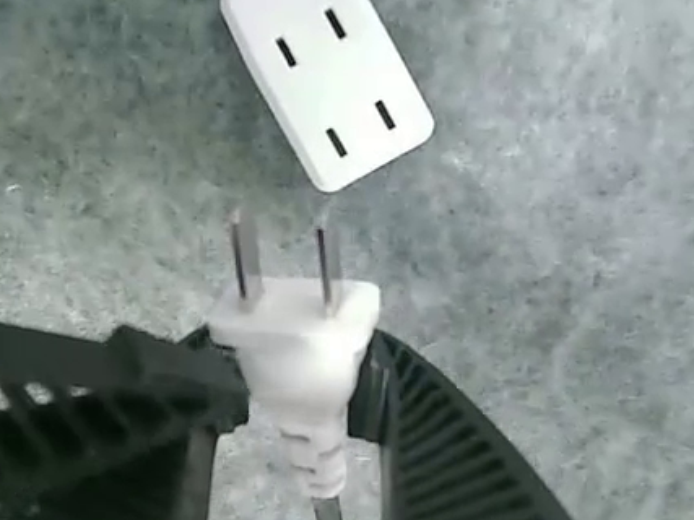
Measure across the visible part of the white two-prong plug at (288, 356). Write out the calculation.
Actual size ≈ 2.5 cm
Endpoints: (215, 342), (359, 371)
Apparent size = sqrt((359 - 215)^2 + (371 - 342)^2) = 147 px
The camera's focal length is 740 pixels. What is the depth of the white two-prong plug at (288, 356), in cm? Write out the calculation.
Distance = focal length * actual size / apparent size = 740 * 2.5 / 147 = 12.6 cm
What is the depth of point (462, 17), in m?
0.184
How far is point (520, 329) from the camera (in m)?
0.207
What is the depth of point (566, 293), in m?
0.206
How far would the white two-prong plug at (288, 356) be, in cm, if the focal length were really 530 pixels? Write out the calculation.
Distance = focal length * actual size / apparent size = 530 * 2.5 / 147 = 9.0 cm
